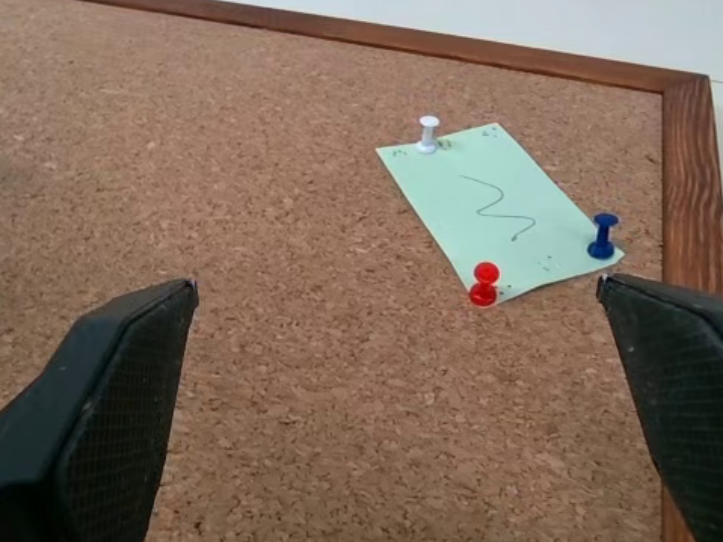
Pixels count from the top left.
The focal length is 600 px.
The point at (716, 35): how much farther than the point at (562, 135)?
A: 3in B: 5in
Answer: A
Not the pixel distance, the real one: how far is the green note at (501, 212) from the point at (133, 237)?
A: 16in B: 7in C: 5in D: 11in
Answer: C
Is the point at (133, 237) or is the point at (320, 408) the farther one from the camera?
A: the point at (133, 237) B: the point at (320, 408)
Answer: A
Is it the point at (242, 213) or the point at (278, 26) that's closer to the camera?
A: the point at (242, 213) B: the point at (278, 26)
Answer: A
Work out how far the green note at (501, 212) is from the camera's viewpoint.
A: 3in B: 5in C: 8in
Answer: C
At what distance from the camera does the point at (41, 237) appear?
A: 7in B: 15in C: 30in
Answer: A
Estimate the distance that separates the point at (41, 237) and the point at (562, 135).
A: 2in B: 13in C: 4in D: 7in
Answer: D
